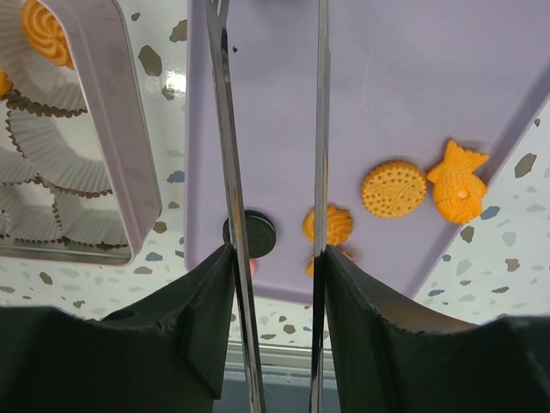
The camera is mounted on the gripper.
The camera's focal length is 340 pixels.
Question: Is the gripper lined up with the purple tray at pixel [428, 70] to within 4.7 centimetres?
Answer: no

Question: Is the gripper lined up with the orange cookie at pixel [394, 187] to within 5 centimetres?
Answer: no

Question: Teleop check — nudging the hand 6 centimetres forward, would it still be short of the orange swirl at pixel [43, 29]?
Answer: yes

Question: Depth reading at the purple tray at pixel [428, 70]?
Answer: The camera is 20.9 centimetres from the purple tray at pixel [428, 70].

